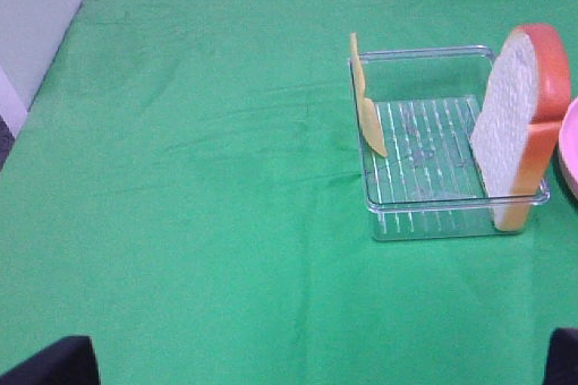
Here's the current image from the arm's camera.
Operator: do i go right to grab the bread at <525, 104>? Return a boolean.
Robot: true
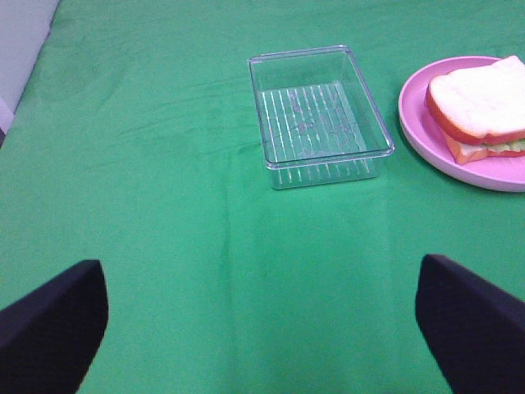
Operator: do i go right to grab the crust at <460, 135>? Return a boolean.
Robot: true
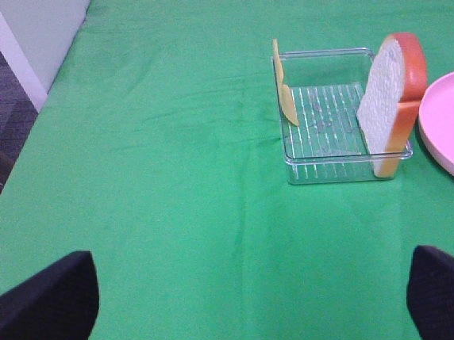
Operator: do i go right to grab the bread at <389, 107>? Return a boolean.
Robot: true
